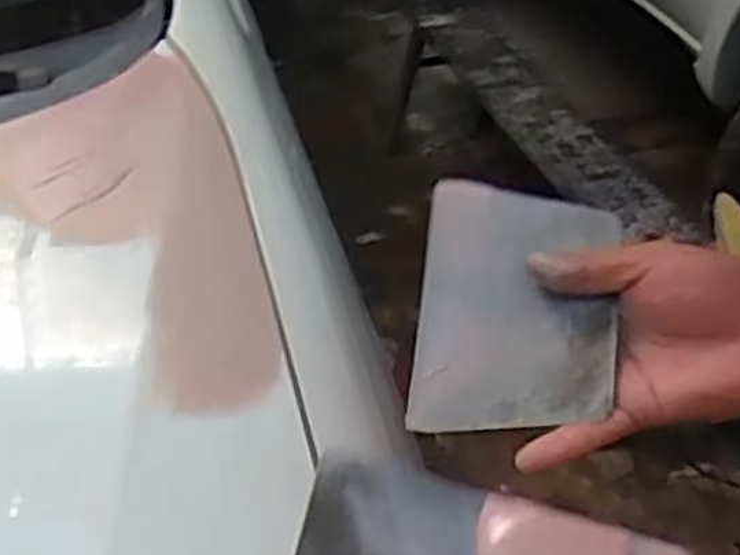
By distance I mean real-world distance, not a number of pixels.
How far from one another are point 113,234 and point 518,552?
42.3cm

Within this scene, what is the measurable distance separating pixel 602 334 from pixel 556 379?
33 millimetres

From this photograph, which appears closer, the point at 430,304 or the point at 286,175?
the point at 430,304

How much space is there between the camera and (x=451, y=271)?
1.669 feet

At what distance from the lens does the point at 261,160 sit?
121.1cm

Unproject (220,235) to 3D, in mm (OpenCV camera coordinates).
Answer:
(-117, -33, 699)

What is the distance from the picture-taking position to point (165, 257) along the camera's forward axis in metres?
0.66

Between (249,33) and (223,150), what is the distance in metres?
0.30

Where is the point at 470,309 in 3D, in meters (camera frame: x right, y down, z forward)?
(0.053, 0.018, 0.501)

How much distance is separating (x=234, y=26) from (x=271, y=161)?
0.849 ft

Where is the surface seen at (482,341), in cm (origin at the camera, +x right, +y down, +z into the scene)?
(5.9, 3.4, 49.3)

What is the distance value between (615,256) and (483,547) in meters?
0.18

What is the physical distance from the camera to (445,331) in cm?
49.6

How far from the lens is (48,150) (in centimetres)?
69.5

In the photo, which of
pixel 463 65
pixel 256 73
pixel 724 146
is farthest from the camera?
pixel 463 65

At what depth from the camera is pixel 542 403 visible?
0.47 meters

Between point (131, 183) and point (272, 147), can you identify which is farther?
point (272, 147)

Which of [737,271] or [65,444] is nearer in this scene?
[737,271]

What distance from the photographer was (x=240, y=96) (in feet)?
3.65

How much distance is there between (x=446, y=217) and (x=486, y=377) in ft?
0.31

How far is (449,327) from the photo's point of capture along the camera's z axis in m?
0.50

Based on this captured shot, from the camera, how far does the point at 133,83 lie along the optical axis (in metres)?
0.78

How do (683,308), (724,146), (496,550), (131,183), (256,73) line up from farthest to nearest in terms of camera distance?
(724,146)
(256,73)
(131,183)
(683,308)
(496,550)
